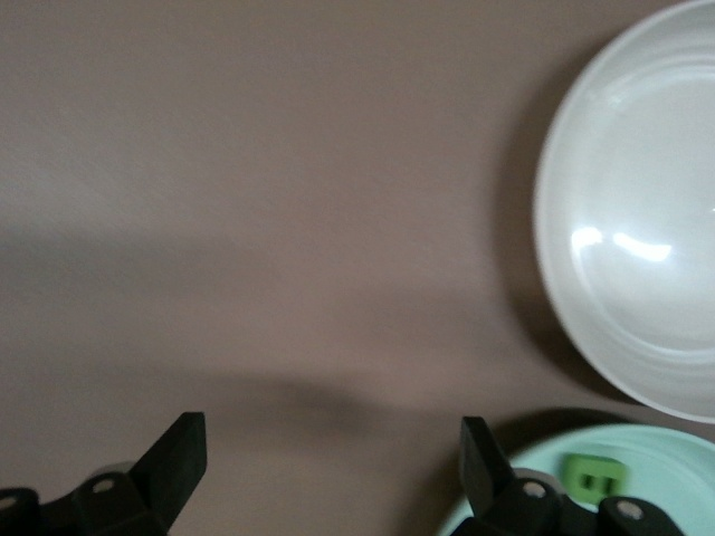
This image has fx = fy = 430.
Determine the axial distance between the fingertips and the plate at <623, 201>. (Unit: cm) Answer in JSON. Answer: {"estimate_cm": 7.3}
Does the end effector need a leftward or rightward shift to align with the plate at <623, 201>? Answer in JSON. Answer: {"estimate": "right"}
